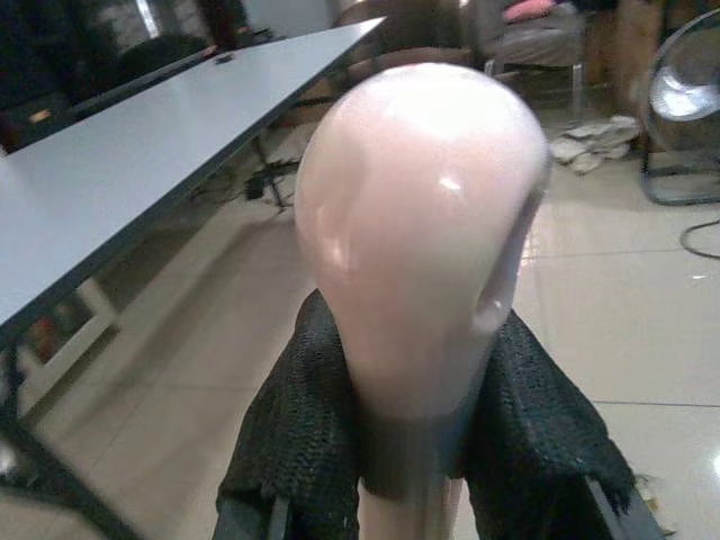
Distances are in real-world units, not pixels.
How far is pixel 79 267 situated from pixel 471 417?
49.6 centimetres

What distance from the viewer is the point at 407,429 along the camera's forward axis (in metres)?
0.064

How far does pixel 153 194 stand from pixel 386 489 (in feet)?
1.871

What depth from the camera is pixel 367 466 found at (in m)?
0.071

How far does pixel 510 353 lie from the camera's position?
0.222 ft

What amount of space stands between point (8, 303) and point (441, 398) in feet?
1.613

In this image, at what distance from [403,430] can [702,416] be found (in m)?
0.993

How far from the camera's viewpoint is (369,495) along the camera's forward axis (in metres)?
0.079

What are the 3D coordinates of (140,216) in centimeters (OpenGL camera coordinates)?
(-25.7, 6.2, -52.5)

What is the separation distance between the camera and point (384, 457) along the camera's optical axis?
0.225ft

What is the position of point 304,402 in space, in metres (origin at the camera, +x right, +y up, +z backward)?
(-0.008, -0.017, -0.060)

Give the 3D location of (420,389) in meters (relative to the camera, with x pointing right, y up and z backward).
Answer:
(0.007, -0.016, -0.060)

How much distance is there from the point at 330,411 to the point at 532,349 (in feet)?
0.113

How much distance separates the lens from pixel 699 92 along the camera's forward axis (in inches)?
47.40

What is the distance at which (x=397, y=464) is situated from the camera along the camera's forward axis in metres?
0.069

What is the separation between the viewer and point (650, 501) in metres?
0.735

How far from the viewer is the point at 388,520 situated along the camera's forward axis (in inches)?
3.38
